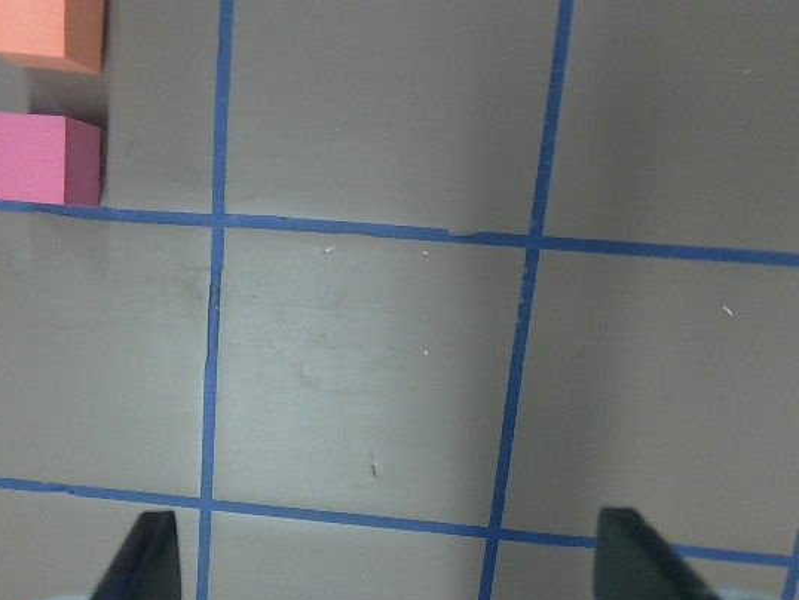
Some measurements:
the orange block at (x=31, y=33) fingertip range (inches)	17.6
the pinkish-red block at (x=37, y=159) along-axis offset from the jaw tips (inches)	13.6
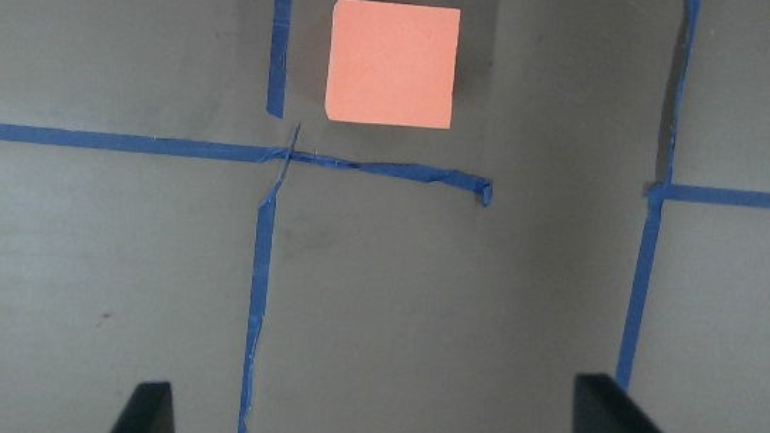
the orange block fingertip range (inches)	7.8
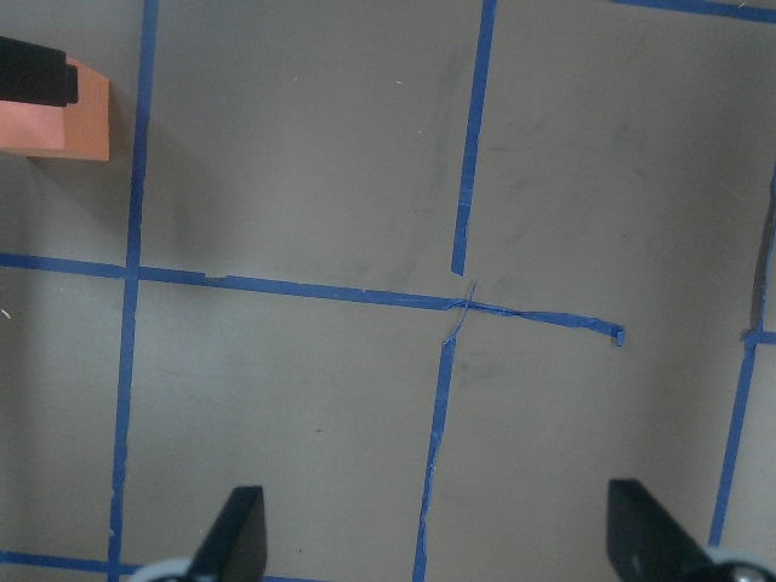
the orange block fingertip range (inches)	13.4
